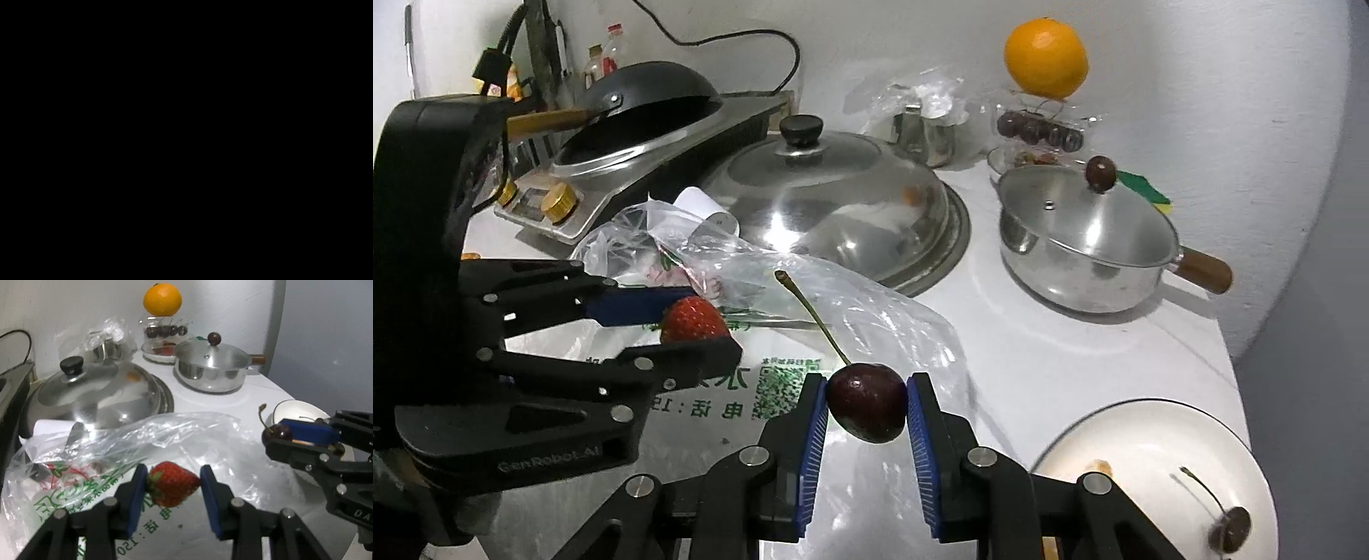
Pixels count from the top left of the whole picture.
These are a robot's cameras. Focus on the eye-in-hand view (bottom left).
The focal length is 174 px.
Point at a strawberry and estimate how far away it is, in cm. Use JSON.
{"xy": [172, 487], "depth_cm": 10.4}
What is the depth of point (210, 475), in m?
0.104
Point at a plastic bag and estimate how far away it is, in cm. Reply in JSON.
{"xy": [117, 447], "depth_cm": 17.3}
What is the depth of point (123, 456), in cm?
18.0
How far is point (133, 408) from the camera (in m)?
0.251
